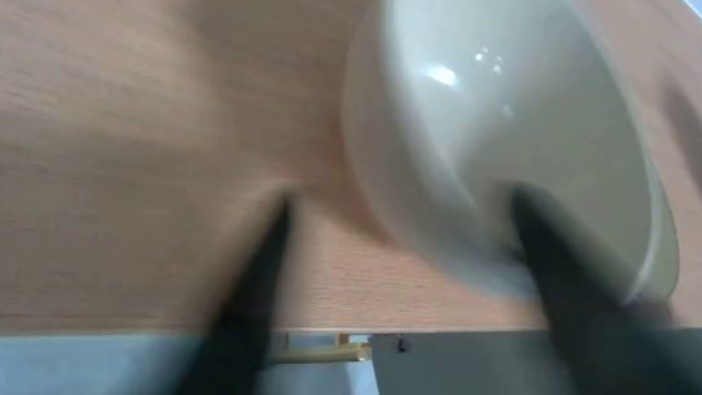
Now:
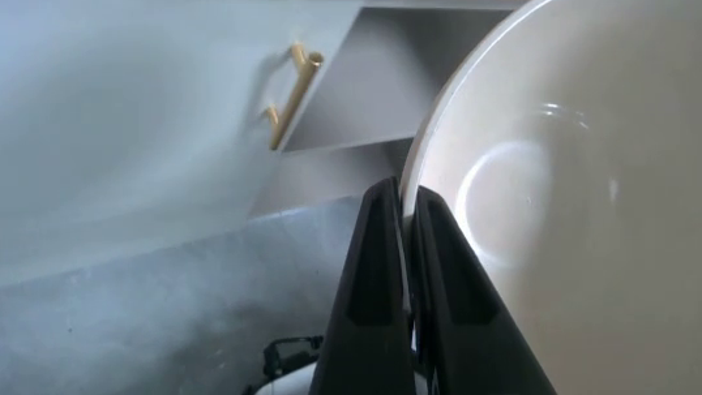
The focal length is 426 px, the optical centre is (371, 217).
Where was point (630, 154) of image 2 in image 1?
out of view
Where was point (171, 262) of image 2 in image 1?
[93, 359]
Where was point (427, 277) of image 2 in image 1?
on the gripper
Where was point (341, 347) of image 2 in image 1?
on the gripper
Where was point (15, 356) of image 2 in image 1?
out of view
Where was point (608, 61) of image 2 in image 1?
out of view
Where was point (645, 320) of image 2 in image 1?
out of view
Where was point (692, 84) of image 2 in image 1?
out of view
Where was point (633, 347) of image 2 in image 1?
out of view
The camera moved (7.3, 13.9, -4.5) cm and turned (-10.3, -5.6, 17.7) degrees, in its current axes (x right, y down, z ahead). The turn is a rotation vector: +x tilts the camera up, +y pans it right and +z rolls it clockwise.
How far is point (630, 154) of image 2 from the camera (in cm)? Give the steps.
Same point in image 1: out of view, so can't triangulate
Depth by eye ≈ 16.1 cm
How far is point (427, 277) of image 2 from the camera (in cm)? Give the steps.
Same point in image 1: it moves with the camera, so can't triangulate
Depth by eye ≈ 9.0 cm
